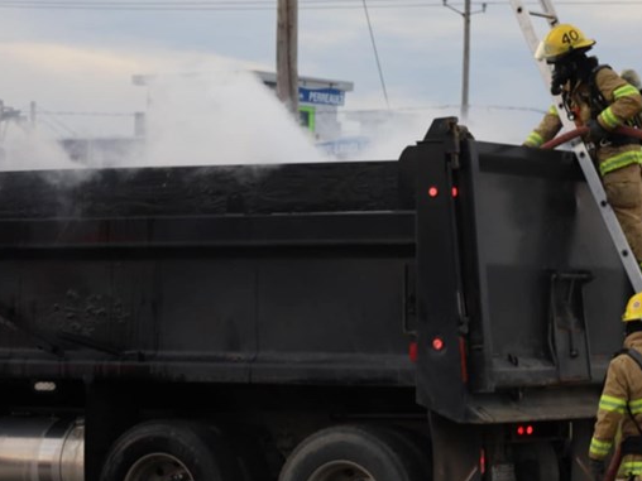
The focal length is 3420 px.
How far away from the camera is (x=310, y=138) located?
893 inches

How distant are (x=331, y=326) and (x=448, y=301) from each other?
1.13 m

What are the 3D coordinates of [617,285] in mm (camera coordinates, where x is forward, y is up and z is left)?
(19465, -258, -1684)

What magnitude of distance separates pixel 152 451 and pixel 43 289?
146cm

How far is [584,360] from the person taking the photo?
61.1 ft

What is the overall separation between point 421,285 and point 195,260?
6.95 feet

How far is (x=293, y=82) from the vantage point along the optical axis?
37.5 metres

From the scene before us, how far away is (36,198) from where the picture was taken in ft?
65.9

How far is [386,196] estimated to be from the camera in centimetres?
1786

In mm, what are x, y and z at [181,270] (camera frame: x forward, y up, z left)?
(19027, -169, 776)

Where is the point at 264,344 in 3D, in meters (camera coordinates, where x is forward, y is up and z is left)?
(18.47, -0.56, 0.30)

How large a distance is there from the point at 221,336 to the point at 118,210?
1.22 m

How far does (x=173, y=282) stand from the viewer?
62.5ft

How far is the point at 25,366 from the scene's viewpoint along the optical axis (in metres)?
19.9

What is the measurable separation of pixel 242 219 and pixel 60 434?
235 centimetres

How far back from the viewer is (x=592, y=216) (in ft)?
63.3

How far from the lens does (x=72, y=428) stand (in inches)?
796

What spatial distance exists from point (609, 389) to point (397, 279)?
1.45 meters
